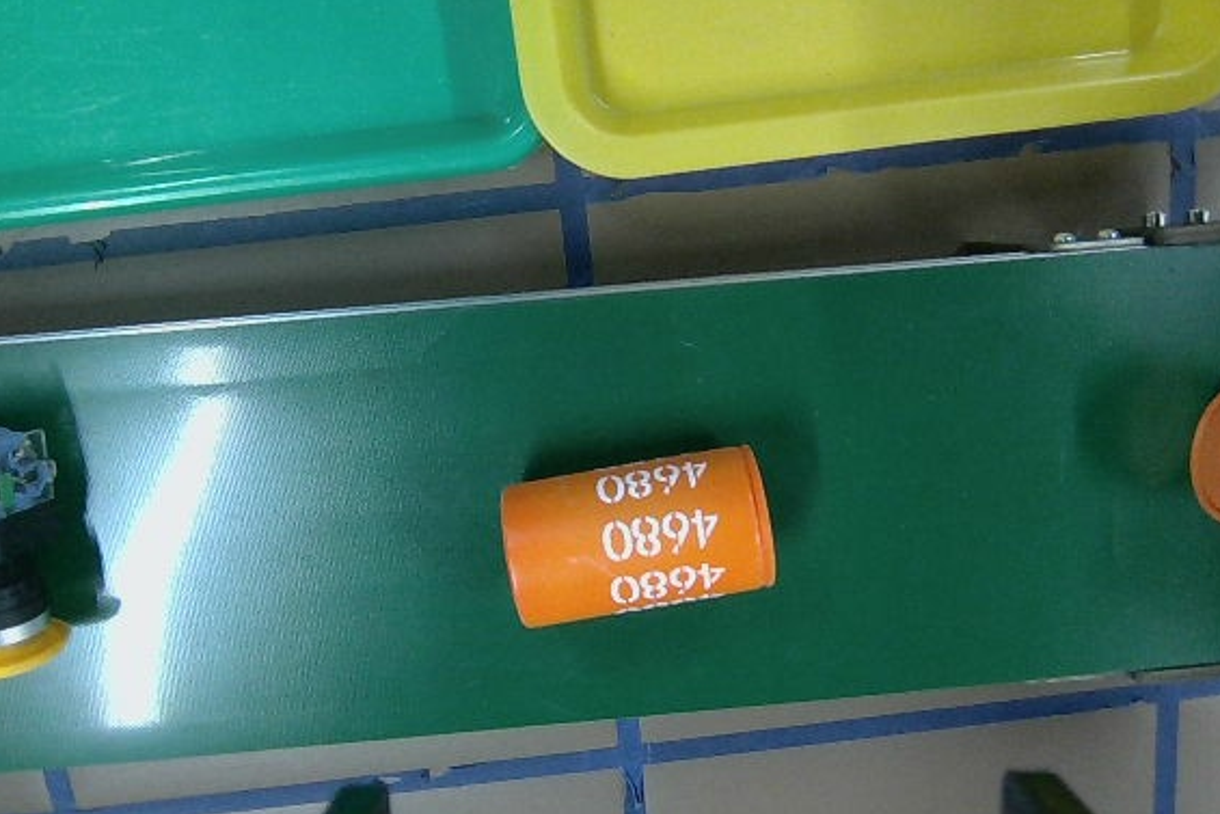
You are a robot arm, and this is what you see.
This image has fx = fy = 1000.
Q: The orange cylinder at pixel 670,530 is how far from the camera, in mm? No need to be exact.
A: about 305mm
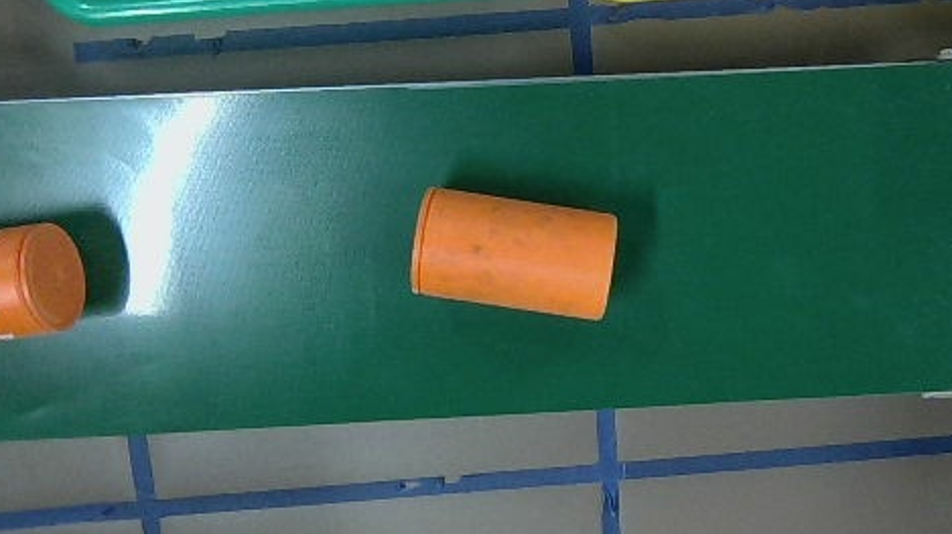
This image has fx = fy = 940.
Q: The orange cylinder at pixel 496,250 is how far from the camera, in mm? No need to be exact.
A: about 386mm
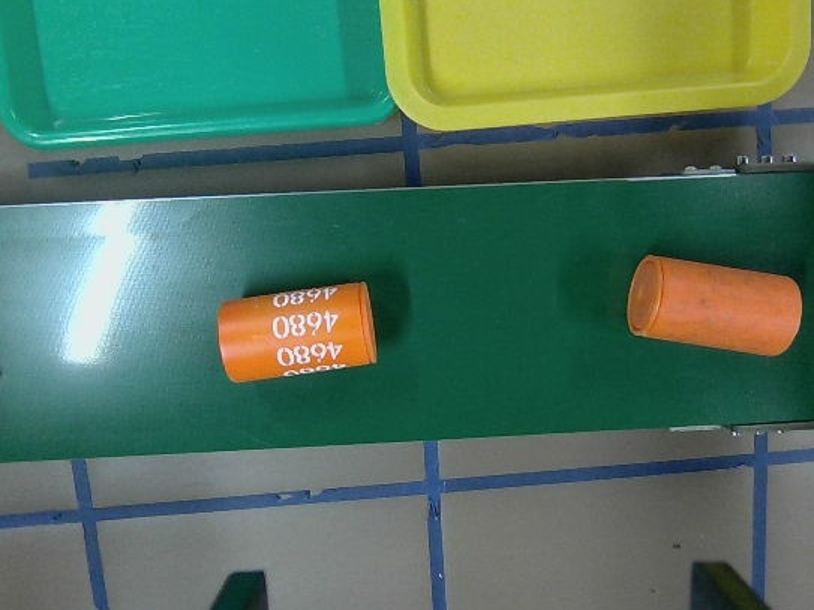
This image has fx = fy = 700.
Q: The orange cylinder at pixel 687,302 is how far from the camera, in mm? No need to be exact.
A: about 382mm
